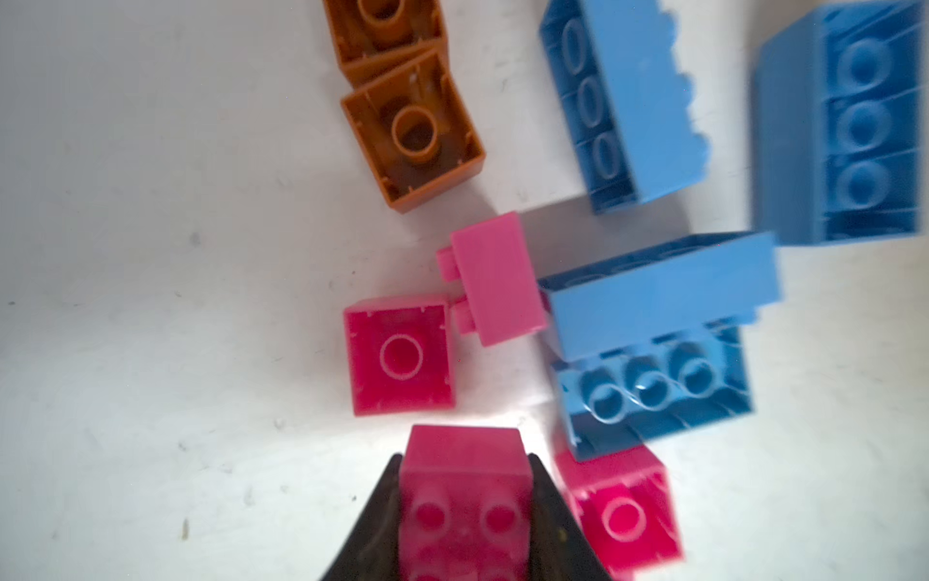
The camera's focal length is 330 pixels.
> To be placed on the blue brick at (x=624, y=91), does the pink square studded plastic brick at (x=398, y=335) have to go down or up in the frame?
Up
> Is the width of the pink square studded plastic brick at (x=398, y=335) larger than 7 centimeters?
No
> Pretend the robot grabs the pink square studded plastic brick at (x=398, y=335) and brings it to the blue brick at (x=624, y=91). Does the gripper carry it left or right in the frame?
Right
